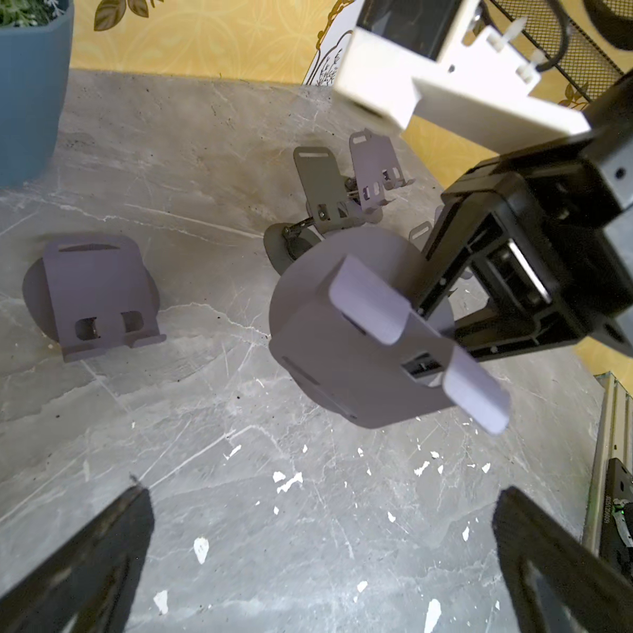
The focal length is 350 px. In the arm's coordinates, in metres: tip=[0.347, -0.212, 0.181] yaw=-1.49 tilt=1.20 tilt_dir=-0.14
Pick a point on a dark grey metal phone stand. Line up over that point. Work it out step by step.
Dark grey metal phone stand: at (344, 203)
Going straight down, the gripper lands at: (179, 561)
Error right in the picture: about 0.080 m
Error up in the picture: about 0.281 m
Picture right, in the arm's axes = (cos(yaw), sin(yaw)) = (cos(-1.49), sin(-1.49)) = (0.081, -0.997)
Picture up, in the arm's axes = (-sin(yaw), cos(yaw)) = (0.997, 0.081)
Move = error right * picture right + error up * picture up = 0.080 * (0.081, -0.997) + 0.281 * (0.997, 0.081) = (0.287, -0.057) m
New position = tip + move = (0.347, -0.212) + (0.287, -0.057) = (0.634, -0.269) m
Distance to move = sqrt(0.287^2 + (-0.057)^2) = 0.293 m
Lined up before moving (within 0.02 m)? 0.293 >= 0.02, so no
